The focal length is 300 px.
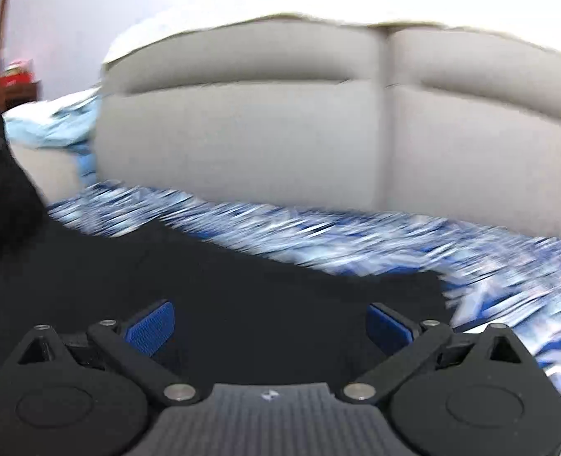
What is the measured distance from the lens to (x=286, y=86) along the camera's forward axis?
53.1 cm

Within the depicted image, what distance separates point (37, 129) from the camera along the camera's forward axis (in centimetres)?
53.8

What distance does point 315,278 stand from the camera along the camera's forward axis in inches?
10.78

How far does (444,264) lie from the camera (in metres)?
0.311

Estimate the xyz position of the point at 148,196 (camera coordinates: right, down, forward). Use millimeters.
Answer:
(-260, -63, 572)

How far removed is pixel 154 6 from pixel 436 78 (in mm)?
838

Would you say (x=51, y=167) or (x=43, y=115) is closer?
(x=51, y=167)

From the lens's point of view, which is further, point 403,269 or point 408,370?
point 403,269

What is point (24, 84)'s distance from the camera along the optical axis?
34.65 inches

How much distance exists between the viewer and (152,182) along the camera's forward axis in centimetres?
59.1

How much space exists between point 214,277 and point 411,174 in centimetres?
38.2

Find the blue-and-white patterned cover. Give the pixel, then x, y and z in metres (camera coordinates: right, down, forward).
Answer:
(502, 271), at (0.258, 0.050, 0.290)

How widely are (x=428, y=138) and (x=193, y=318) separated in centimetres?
46.4

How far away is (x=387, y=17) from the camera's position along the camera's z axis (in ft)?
1.583

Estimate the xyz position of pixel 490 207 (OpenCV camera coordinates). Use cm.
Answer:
(36.3, -3.6, 44.8)

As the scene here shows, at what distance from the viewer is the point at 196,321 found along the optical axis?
0.222 m

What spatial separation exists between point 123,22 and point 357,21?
2.594ft

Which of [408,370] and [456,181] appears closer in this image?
[408,370]
